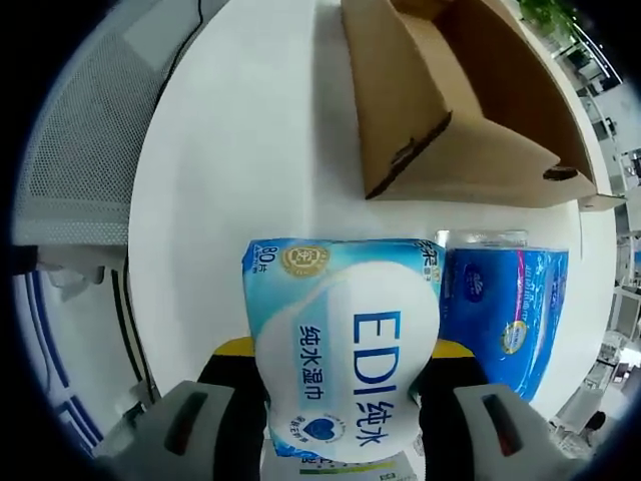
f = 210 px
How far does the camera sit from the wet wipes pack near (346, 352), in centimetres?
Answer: 6.9
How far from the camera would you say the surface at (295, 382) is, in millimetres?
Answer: 66
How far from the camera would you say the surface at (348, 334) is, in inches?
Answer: 2.7
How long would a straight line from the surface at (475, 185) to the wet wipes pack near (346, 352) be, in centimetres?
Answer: 10.0
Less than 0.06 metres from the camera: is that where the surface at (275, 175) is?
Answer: No
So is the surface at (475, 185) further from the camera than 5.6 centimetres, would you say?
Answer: Yes
